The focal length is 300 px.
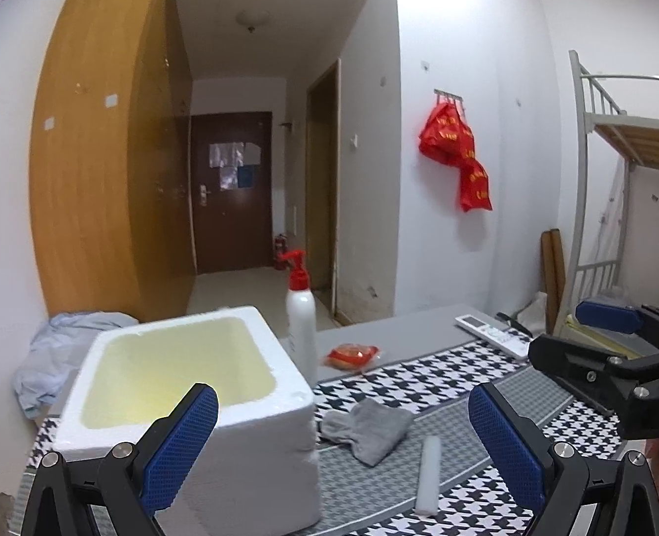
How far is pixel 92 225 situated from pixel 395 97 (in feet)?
5.13

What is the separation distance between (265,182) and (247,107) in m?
1.04

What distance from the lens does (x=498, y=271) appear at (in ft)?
5.87

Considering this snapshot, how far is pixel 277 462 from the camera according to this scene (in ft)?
0.55

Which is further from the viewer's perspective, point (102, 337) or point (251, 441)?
point (102, 337)

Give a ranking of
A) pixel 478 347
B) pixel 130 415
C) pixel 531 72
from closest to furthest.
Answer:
pixel 130 415, pixel 478 347, pixel 531 72

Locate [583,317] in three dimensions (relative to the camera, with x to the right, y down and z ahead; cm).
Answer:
(19.6, 3.3, 17.1)

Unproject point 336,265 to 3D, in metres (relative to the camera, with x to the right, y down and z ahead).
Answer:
(0.052, -0.022, 2.309)

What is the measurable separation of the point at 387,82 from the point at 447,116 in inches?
14.61

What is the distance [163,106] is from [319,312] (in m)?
2.06

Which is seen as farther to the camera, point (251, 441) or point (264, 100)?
point (264, 100)

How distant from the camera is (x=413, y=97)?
131.7 centimetres

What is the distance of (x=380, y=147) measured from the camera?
1549 mm

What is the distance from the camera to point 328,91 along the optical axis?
2.33 metres

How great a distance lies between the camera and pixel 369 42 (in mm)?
1481

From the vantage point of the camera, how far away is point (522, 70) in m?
1.49

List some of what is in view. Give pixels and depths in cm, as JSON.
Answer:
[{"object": "white foam stick", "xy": [429, 474], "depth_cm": 25.0}, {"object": "white foam box", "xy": [246, 475], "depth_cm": 15.8}, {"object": "crumpled grey sock", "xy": [369, 428], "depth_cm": 31.6}]

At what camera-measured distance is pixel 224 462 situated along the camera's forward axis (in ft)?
0.48
